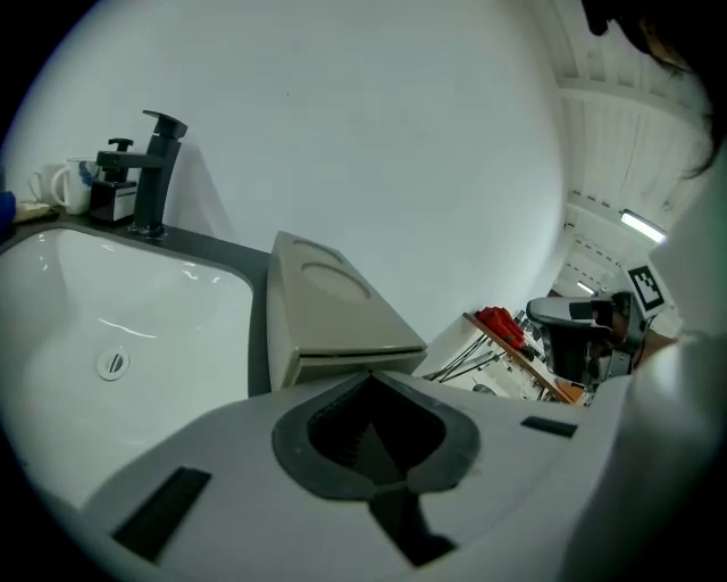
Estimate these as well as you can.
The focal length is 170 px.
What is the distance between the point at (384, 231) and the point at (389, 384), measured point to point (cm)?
38.9
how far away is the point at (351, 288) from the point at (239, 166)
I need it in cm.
28.8
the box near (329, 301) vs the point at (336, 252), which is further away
point at (336, 252)
